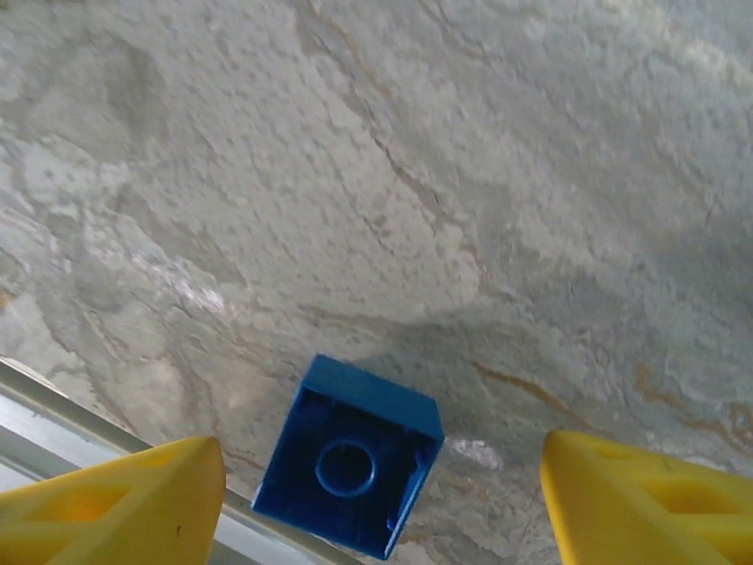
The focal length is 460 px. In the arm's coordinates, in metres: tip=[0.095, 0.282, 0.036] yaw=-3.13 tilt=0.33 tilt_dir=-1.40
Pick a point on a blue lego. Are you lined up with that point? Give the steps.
Blue lego: at (359, 444)
Where the gripper would land: (384, 442)
Gap right in the picture ≈ -0.006 m
Gap up in the picture ≈ 0.000 m
Picture right, in the arm's axes = (cos(yaw), sin(yaw)) = (cos(-3.13), sin(-3.13)) = (-1.000, -0.012)
Picture up, in the arm's axes = (-sin(yaw), cos(yaw)) = (0.012, -1.000)
Move = gap right × picture right + gap up × picture up = -0.006 × (-1.000, -0.012) + 0.000 × (0.012, -1.000) = (0.006, 0.000) m
Target = tip + move = (0.095, 0.282) + (0.006, 0.000) = (0.101, 0.282) m
Length of the move = √(0.006² + 0.000²) = 0.006 m
Lined up (within 0.02 m)? 0.006 < 0.02, so yes
